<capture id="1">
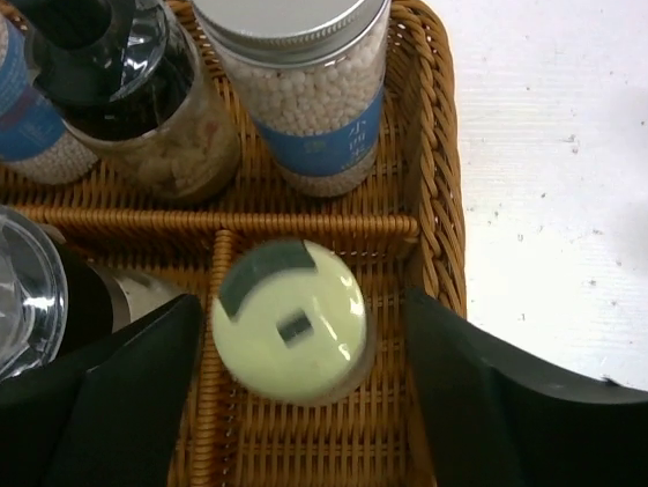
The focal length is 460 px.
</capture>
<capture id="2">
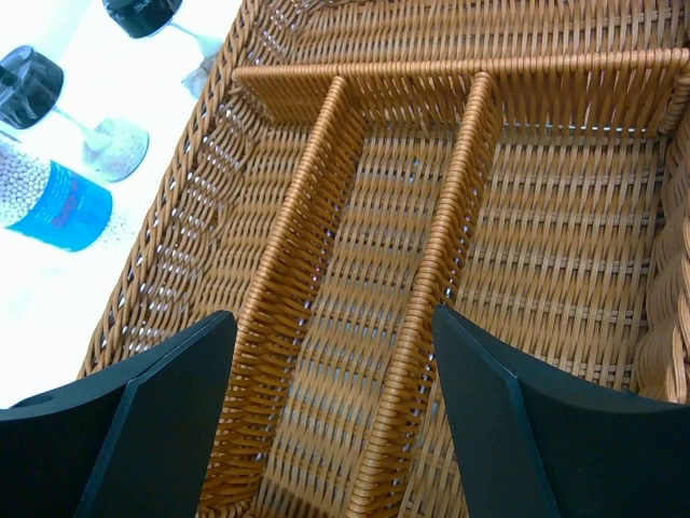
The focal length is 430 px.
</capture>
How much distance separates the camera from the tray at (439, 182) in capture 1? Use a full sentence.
The distance from the camera to the tray at (439, 182) in capture 1 is 204 mm.
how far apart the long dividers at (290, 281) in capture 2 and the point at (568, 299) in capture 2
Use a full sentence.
As the crow flies, the long dividers at (290, 281) in capture 2 to the point at (568, 299) in capture 2 is 144 mm.
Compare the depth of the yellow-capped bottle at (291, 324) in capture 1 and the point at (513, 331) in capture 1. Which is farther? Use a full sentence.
Depth comparison of the yellow-capped bottle at (291, 324) in capture 1 and the point at (513, 331) in capture 1: the farther is the point at (513, 331) in capture 1.
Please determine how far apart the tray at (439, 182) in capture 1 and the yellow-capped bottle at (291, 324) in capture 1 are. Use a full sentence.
Measured point to point, the tray at (439, 182) in capture 1 and the yellow-capped bottle at (291, 324) in capture 1 are 105 mm apart.
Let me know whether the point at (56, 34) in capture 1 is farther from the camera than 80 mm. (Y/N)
Y
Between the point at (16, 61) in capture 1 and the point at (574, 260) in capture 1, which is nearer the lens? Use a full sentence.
Of the point at (574, 260) in capture 1 and the point at (16, 61) in capture 1, the camera is closer to the point at (16, 61) in capture 1.
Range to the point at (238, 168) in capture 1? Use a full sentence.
The point at (238, 168) in capture 1 is at a depth of 266 mm.
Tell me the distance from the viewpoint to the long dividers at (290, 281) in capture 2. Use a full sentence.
The distance between the camera and the long dividers at (290, 281) in capture 2 comes out to 240 mm.
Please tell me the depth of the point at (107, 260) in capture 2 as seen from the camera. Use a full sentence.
The point at (107, 260) in capture 2 appears at a camera distance of 370 mm.
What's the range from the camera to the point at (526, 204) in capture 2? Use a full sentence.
The distance from the camera to the point at (526, 204) in capture 2 is 228 mm.
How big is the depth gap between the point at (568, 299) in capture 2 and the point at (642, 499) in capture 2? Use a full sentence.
The distance from the camera to the point at (568, 299) in capture 2 minus the distance to the point at (642, 499) in capture 2 comes out to 155 mm.
